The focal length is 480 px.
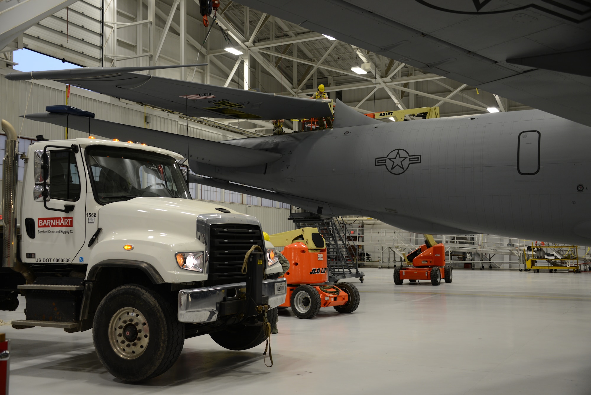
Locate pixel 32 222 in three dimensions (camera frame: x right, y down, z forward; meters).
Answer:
(-3.47, 0.32, 6.35)

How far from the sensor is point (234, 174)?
11922 mm

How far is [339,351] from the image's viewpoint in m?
7.18

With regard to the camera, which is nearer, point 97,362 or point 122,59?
point 97,362

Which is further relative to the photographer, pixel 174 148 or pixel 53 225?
pixel 174 148

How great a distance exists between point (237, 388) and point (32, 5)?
14.8 m

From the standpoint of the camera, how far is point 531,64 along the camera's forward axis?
3902 mm

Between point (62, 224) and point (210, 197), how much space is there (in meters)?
22.7

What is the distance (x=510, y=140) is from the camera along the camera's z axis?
8.99 metres

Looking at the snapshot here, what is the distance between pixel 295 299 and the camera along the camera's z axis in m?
10.8

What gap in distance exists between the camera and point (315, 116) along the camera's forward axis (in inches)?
444

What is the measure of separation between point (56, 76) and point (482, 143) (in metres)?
7.68

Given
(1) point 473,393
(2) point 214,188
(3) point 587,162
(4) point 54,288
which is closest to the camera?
(1) point 473,393

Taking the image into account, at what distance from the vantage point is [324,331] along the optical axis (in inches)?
349

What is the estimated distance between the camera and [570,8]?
10.4ft

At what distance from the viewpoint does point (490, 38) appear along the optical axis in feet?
12.0

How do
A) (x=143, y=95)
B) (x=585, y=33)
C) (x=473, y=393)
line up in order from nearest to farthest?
1. (x=585, y=33)
2. (x=473, y=393)
3. (x=143, y=95)

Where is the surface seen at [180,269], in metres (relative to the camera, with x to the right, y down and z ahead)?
(-1.28, 0.79, 5.32)

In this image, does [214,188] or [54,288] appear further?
[214,188]

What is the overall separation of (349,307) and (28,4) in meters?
13.5

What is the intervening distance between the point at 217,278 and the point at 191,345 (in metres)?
2.60

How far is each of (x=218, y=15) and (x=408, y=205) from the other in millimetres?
19830

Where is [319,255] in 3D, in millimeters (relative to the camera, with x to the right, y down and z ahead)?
(600, 1419, 11828)
